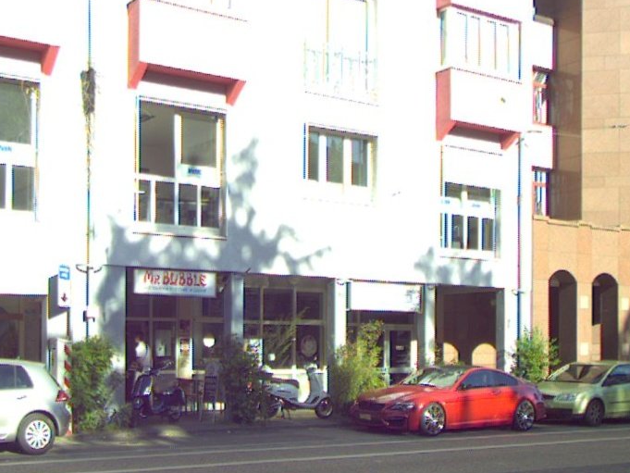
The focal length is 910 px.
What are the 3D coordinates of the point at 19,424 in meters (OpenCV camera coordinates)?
(-4.52, 2.75, 13.33)

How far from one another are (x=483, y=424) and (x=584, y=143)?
1425cm

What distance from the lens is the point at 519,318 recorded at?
81.4 feet

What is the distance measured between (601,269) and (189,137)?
12.6 m

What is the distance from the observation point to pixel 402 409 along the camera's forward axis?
60.3ft

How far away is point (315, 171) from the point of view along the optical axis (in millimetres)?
21092

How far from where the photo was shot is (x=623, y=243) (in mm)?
27672

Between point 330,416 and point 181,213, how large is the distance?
561 cm

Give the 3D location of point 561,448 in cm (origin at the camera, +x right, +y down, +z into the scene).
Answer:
(385, 327, 1506)

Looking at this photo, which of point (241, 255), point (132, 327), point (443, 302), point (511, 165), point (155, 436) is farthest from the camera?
point (443, 302)

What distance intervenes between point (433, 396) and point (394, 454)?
192 inches

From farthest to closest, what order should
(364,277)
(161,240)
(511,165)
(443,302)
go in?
(443,302), (511,165), (364,277), (161,240)

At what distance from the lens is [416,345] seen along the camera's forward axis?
2250cm

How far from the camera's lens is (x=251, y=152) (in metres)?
19.7

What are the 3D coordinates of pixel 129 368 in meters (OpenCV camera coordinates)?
(-4.02, 2.75, 19.33)

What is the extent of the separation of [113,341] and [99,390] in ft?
3.38

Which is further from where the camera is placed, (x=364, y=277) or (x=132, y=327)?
(x=132, y=327)

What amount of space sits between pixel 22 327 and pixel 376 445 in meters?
8.32

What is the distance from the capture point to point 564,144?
3264cm

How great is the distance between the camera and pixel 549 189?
33016 mm

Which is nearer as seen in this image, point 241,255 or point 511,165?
point 241,255

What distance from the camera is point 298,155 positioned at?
20.5m
